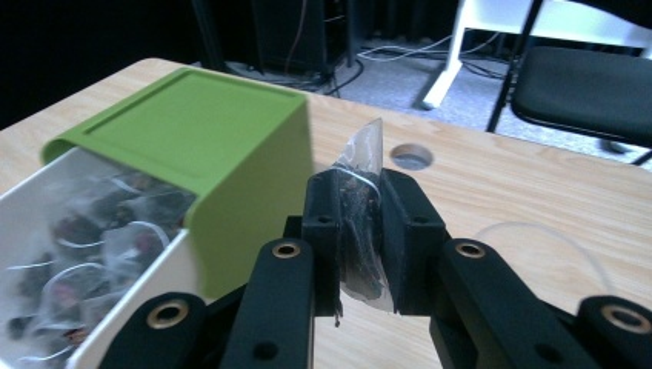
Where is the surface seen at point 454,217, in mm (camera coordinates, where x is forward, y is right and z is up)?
(329, 127, -33)

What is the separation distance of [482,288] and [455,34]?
1824mm

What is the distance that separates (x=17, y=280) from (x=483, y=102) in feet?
5.562

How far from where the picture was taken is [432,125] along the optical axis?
1.446 feet

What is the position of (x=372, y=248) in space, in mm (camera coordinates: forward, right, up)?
(93, 13, -18)

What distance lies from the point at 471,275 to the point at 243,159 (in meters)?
0.167

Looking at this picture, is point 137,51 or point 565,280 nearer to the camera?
point 565,280

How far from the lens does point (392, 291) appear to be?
0.086 metres

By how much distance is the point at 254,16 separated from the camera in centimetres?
144.2

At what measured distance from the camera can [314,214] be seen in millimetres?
81

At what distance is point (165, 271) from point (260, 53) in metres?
1.555

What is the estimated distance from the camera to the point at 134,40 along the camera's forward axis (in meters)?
1.185

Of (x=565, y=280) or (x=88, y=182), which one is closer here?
(x=88, y=182)

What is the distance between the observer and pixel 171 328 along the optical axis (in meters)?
0.054

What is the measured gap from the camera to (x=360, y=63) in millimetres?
1938

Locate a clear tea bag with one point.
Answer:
(362, 231)

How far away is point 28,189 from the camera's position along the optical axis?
0.732 ft

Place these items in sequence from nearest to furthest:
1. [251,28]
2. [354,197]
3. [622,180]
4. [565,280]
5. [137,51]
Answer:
[354,197] → [565,280] → [622,180] → [137,51] → [251,28]
